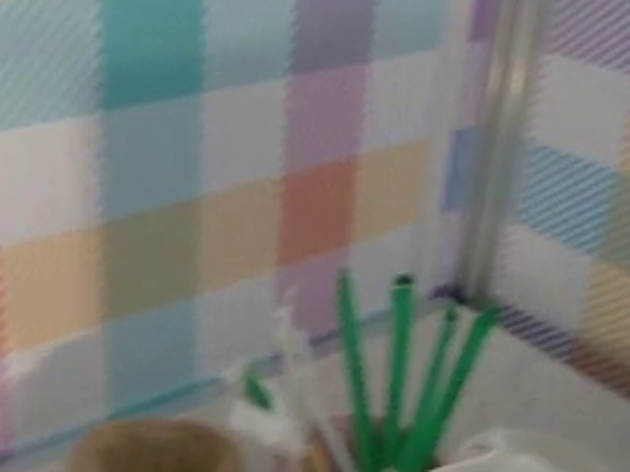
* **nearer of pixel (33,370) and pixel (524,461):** Pixel (524,461)
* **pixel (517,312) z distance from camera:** 99.7 cm
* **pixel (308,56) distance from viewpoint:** 75.7 cm
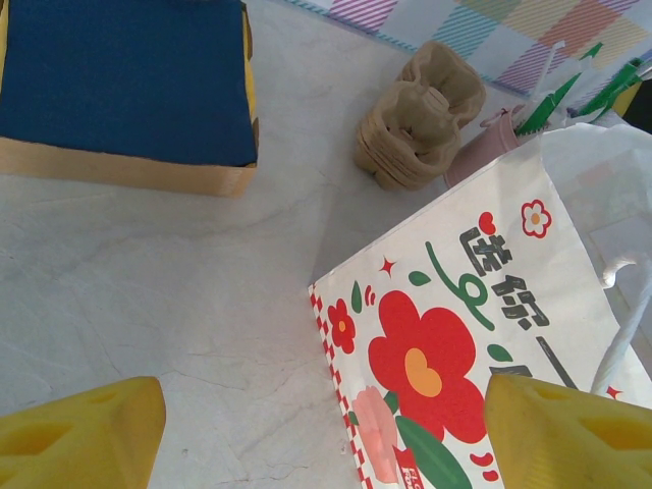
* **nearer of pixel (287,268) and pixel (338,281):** Pixel (338,281)
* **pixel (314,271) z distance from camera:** 40.9 cm
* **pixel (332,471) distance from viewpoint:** 34.4 cm
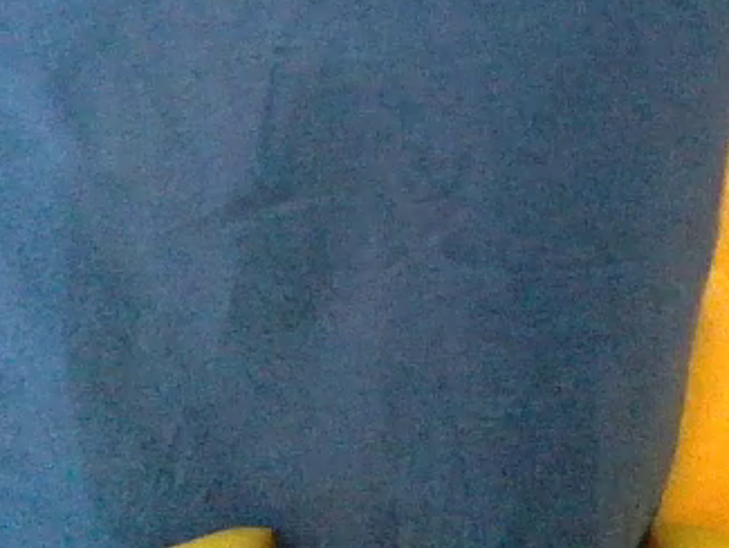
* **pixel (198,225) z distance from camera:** 8.1 cm
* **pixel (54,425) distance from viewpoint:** 9.3 cm
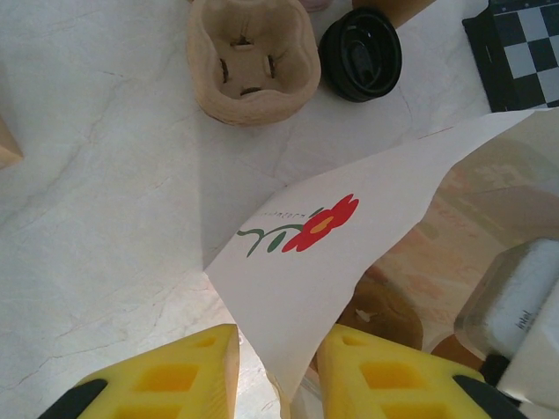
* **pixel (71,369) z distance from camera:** 29.2 cm
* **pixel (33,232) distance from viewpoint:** 29.2 cm
